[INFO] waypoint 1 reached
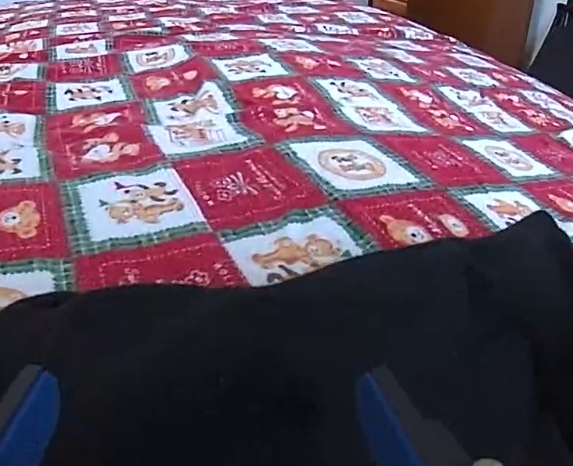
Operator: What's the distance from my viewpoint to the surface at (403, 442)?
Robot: 85 millimetres.
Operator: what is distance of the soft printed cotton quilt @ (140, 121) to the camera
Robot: 416 millimetres.
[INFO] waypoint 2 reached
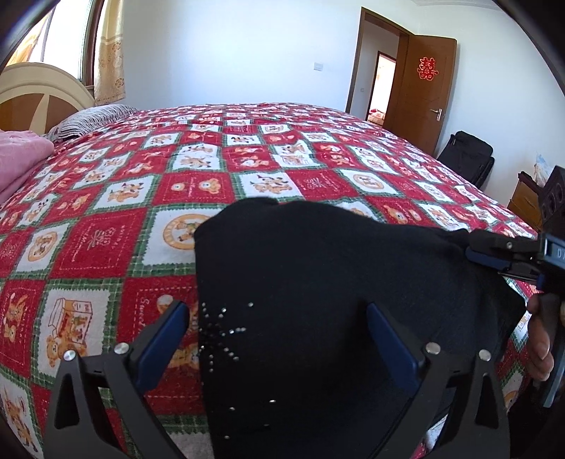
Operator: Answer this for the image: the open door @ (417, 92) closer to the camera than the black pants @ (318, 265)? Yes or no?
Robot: No.
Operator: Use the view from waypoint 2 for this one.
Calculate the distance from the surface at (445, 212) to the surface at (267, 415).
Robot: 389 millimetres.
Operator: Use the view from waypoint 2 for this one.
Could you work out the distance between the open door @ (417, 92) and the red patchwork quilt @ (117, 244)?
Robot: 3120 millimetres.
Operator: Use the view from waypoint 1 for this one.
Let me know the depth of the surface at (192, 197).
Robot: 314 millimetres.
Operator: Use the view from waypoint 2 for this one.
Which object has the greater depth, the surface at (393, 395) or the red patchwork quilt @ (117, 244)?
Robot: The red patchwork quilt @ (117, 244).
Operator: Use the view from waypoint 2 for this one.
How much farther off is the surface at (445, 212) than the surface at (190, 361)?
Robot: 187 millimetres.
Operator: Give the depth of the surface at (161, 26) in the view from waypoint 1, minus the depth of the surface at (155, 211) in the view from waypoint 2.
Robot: 581 millimetres.
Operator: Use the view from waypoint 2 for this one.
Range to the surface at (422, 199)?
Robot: 310 millimetres.
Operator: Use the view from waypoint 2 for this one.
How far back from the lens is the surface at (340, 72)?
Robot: 1843 millimetres.
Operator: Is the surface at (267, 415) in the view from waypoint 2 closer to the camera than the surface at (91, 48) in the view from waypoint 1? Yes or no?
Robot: Yes.
